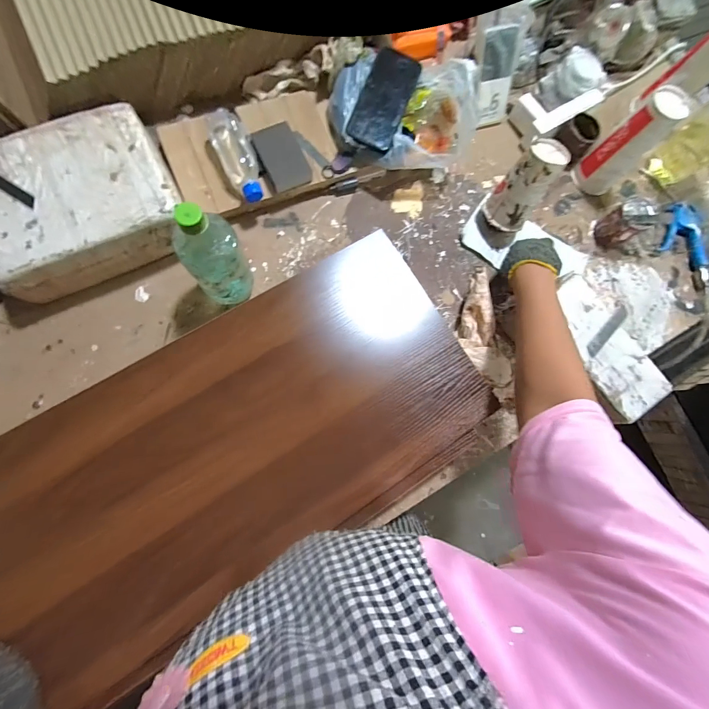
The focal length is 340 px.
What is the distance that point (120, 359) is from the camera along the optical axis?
1.737 feet

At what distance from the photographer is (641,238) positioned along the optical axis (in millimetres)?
703

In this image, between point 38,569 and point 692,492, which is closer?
point 38,569

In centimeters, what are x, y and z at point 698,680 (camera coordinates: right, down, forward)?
(14.8, 14.1, 14.9)

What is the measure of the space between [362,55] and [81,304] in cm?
61.0

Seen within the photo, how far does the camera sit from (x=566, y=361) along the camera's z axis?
395 mm

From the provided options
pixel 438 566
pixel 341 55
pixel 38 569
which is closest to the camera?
pixel 438 566

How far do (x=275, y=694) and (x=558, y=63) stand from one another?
3.406ft

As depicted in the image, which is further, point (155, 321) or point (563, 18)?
point (563, 18)

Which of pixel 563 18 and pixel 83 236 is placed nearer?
pixel 83 236

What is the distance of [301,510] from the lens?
458mm

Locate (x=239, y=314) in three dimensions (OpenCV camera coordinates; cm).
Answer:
(-15.7, -5.5, 47.1)

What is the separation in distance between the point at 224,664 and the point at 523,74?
100.7 cm

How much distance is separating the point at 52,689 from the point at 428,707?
0.491 meters

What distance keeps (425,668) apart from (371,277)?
41.7 centimetres

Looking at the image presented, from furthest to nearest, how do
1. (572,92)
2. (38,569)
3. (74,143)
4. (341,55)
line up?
(572,92) → (341,55) → (74,143) → (38,569)

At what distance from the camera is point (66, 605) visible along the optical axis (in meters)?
0.416

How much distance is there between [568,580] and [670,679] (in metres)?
0.080

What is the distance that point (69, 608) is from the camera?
0.415 meters

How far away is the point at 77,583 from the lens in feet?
1.379

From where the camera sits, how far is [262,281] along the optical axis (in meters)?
0.582

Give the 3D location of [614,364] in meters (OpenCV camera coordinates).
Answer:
(0.382, 0.014, 0.507)

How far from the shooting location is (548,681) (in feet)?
0.569
